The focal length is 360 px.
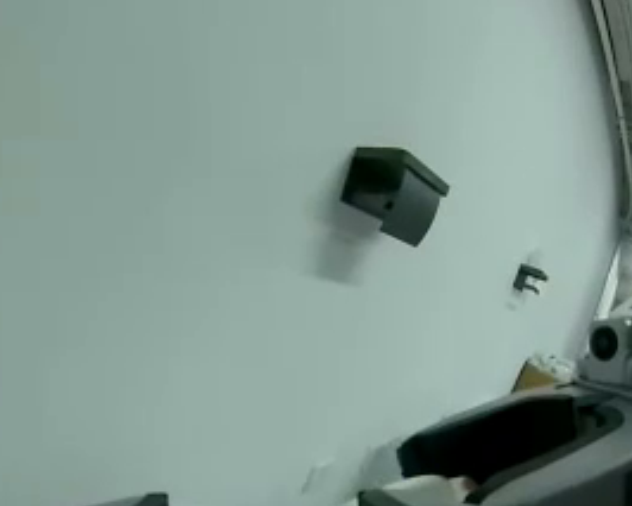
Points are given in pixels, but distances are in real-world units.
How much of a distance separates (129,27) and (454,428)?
0.49 metres

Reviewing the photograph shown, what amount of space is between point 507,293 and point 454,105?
2.944 ft

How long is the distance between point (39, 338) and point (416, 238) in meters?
0.62

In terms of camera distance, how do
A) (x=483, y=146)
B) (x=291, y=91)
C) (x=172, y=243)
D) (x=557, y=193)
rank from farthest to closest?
(x=557, y=193) > (x=483, y=146) > (x=291, y=91) > (x=172, y=243)

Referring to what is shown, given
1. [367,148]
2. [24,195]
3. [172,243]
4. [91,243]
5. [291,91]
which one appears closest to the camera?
[24,195]

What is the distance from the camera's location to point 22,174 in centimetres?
31.4

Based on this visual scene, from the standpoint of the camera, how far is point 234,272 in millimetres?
527

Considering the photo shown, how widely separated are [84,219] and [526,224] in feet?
4.89

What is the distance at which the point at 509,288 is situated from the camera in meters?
1.42

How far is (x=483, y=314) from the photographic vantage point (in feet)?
4.22

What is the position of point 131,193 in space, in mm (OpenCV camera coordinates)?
(-219, -78, 403)

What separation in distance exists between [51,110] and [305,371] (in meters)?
0.60

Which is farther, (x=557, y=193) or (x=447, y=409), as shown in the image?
(x=557, y=193)

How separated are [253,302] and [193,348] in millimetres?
119

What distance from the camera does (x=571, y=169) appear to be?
5.629 ft

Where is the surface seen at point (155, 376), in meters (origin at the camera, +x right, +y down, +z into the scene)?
(-0.234, 0.176, 0.467)

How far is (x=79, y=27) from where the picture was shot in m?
0.32

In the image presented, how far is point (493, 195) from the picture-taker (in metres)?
1.08

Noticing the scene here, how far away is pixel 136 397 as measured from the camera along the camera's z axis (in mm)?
451

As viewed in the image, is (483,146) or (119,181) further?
(483,146)

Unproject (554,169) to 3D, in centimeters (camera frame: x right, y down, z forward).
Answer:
(105.4, -39.7, 149.3)

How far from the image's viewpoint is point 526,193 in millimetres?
1293

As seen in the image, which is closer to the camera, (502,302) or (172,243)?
(172,243)
